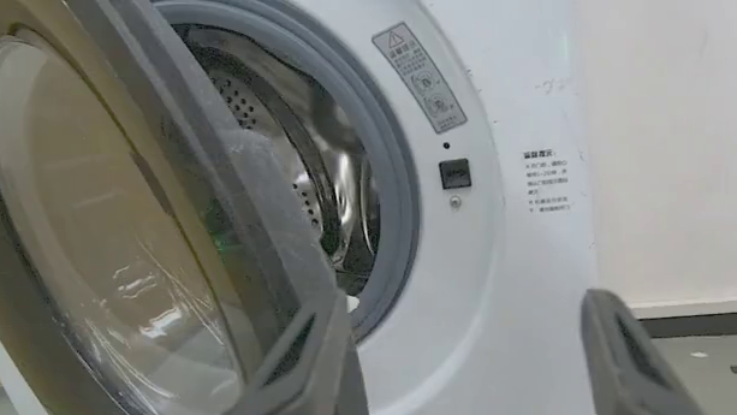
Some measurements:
Operator: is the spot at <136, 75> further away than 10 cm from cam
Robot: Yes.
Operator: is the spot at <203, 191> further away than 48 cm from cam
Robot: No.
Operator: is the spot at <405, 338> further away than 31 cm from cam
Robot: Yes.
Operator: is the spot at <646, 161> further away than 44 cm from cam
Robot: Yes.
Operator: is the spot at <522, 148> further away than 100 cm from cam
Robot: No.
Operator: is the spot at <702, 261> further away than 200 cm from cam
Robot: No.
Operator: What's the z-distance of the spot at <471, 0> from the camera (centimeters)? No need to be exact.
Robot: About 39 cm.
Operator: Length of the straight line joining the spot at <522, 148> and the spot at <646, 161> (centimeters)? No need to be exact.
Robot: About 57 cm.
